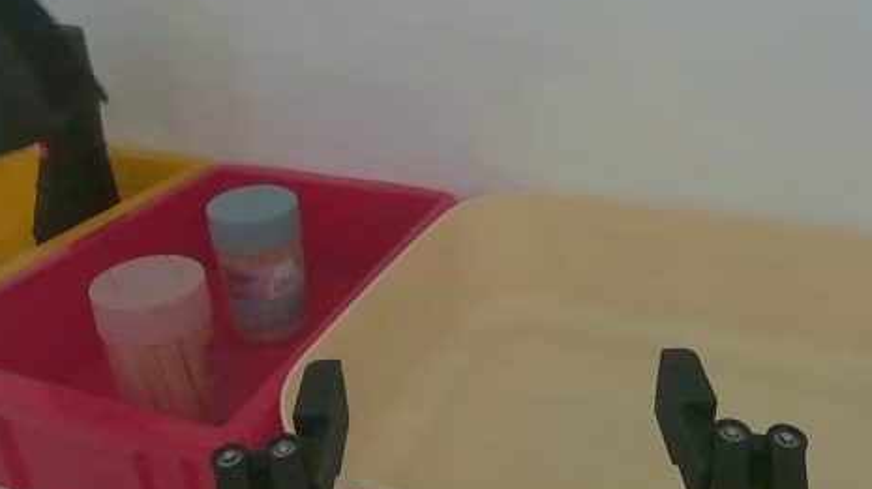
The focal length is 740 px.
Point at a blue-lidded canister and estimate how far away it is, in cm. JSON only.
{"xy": [254, 222], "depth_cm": 38.7}
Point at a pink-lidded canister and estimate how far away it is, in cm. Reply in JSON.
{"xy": [154, 319], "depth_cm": 31.3}
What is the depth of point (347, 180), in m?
0.47
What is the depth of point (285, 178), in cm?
47.7
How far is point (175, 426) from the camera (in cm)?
26.4
